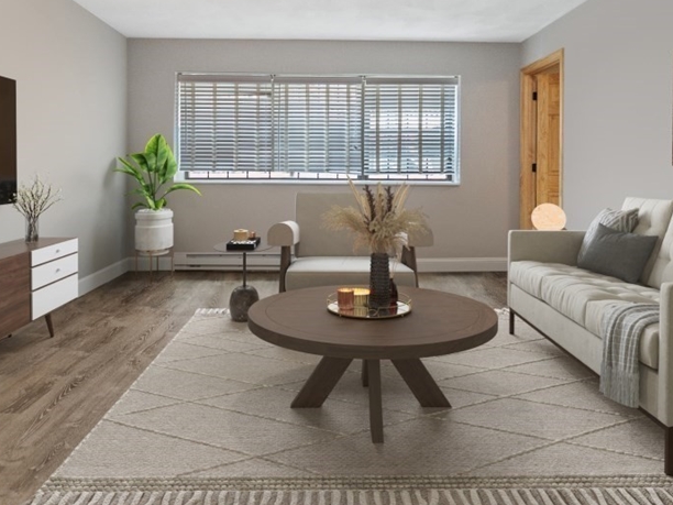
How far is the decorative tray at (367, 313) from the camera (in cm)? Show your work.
Edges: (326, 308), (411, 310)
Actual size ≈ 38.7 cm
Size in pixels = √((411 − 326)² + (310 − 308)²) = 85 px
Focal length ≈ 580 px
Distance from the camera = focal length × actual size ÷ size in pixels = 580 × 38.7 ÷ 85 = 264.1 cm
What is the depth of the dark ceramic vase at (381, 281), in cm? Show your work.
Edges: (380, 252), (380, 310)
Actual size ≈ 27.0 cm
Size in pixels = 310 − 252 = 58 px
Distance from the camera = focal length × actual size ÷ size in pixels = 580 × 27.0 ÷ 58 = 270.0 cm
